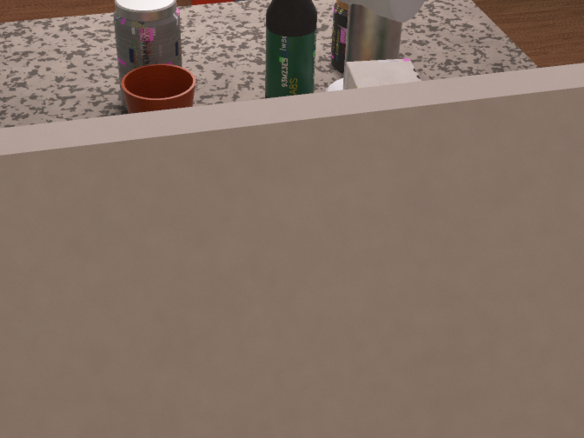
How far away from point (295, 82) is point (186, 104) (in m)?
0.17

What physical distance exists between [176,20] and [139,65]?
0.230 ft

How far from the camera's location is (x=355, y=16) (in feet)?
3.51

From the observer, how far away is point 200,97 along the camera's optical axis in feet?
3.96

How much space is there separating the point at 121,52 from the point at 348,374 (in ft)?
2.43

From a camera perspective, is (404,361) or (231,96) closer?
(404,361)

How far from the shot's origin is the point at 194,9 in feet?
4.65

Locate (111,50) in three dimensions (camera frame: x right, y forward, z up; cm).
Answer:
(-25.2, 130.5, 23.5)

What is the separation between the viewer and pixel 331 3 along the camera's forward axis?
1450 mm

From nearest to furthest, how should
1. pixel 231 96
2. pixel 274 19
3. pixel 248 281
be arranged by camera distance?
pixel 248 281 < pixel 274 19 < pixel 231 96

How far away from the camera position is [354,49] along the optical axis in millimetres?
1095

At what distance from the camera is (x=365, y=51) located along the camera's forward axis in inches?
42.78

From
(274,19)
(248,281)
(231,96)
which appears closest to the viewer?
(248,281)

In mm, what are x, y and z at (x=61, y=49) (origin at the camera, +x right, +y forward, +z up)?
(-324, 1305, 238)

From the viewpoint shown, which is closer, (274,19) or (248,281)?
(248,281)

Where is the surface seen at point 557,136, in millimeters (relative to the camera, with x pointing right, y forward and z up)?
(118, 421, 37)

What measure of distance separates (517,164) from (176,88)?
724 millimetres

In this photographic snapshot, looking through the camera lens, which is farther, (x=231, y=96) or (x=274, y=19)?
(x=231, y=96)

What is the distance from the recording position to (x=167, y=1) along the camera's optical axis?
1.10m

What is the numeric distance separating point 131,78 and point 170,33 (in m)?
0.08

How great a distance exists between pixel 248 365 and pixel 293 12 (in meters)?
0.72

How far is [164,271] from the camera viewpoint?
408mm

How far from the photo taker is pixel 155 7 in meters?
1.09
